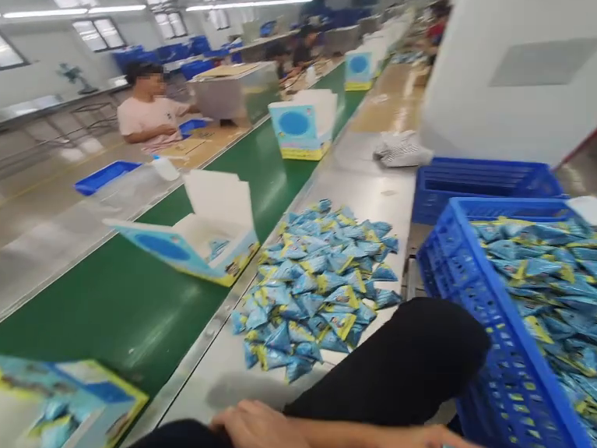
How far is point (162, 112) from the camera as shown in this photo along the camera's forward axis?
5.175 feet

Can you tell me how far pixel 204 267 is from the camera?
62.3 cm

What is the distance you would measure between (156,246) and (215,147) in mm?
1188

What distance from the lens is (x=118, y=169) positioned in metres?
1.48

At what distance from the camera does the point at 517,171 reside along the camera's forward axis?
1.59m

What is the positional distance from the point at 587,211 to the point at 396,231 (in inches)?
17.01

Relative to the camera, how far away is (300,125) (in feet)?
3.44

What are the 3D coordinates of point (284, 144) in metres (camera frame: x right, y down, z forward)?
(-0.074, -0.531, 1.181)

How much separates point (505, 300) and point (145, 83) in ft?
6.85

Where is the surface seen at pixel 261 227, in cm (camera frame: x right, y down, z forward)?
(-24.6, 3.0, 156.1)

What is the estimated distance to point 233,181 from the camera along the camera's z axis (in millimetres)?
595

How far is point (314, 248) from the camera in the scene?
0.68m

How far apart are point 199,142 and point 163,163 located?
650 millimetres

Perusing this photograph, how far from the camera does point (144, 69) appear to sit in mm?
1302

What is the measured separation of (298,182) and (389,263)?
82.2cm

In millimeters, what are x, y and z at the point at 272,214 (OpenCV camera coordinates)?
(-171, -78, 1535)

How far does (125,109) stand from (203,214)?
4.710ft

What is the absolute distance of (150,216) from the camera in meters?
1.06
